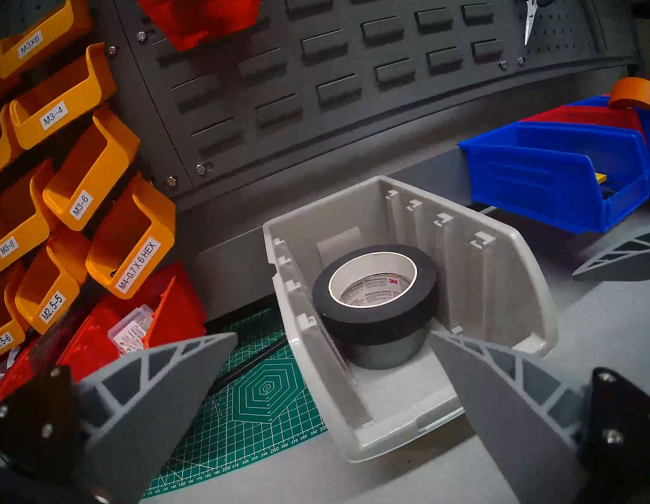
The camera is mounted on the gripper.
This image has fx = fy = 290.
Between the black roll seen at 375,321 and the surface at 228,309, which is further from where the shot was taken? surface at 228,309
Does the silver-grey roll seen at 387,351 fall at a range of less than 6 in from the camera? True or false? false
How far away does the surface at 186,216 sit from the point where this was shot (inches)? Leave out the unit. 13.1
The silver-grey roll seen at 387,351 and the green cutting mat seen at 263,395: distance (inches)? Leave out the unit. 6.4
